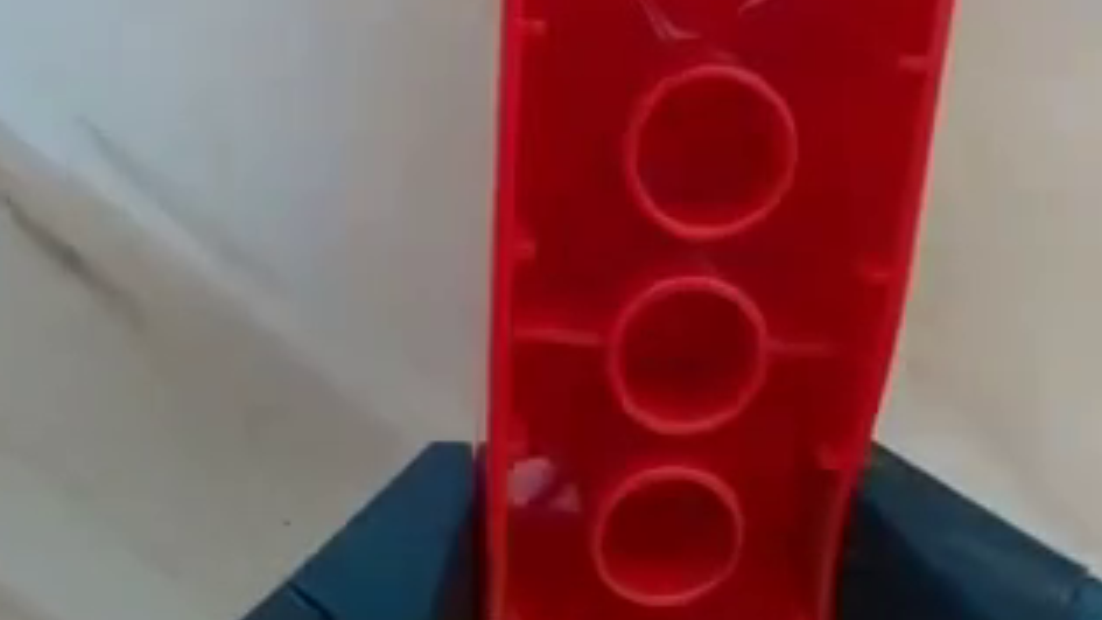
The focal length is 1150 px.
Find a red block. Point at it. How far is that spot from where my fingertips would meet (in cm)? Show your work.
Where the fingertips would meet: at (676, 502), depth ≈ 10.9 cm
Red block: at (722, 54), depth ≈ 8.2 cm
Forward = object depth - fingertip depth = 8.2 - 10.9 = -2.7 cm
Right of the fingertips ≈ 0.1 cm
Down from the fingertips ≈ -3.7 cm
Straight-line distance = √(forward² + right² + down²) = √((-2.7)² + 0.1² + (-3.7)²) = 4.6 cm
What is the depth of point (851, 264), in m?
0.086
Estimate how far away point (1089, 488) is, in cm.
14.3
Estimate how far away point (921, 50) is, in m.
0.083
